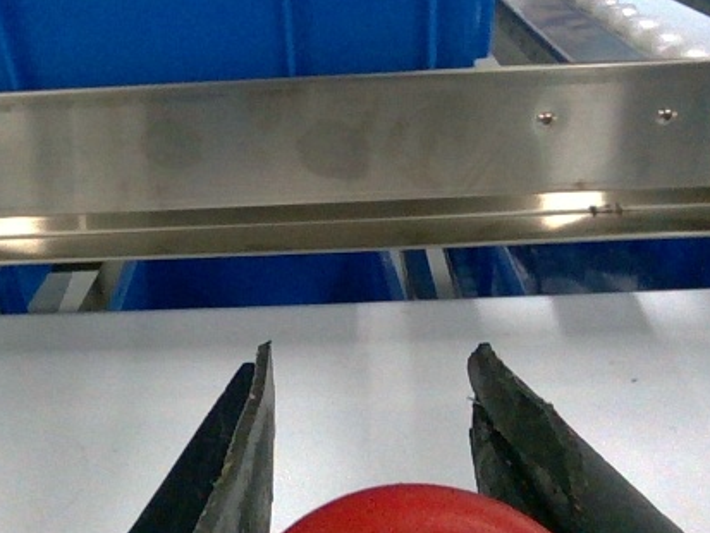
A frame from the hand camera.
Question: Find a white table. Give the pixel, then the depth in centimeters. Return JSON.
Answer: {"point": [2, 444], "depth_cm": 38.1}

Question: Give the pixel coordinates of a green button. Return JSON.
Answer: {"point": null}

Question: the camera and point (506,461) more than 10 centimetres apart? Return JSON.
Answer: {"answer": false}

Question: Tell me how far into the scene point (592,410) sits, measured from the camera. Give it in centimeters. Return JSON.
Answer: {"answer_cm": 39.8}

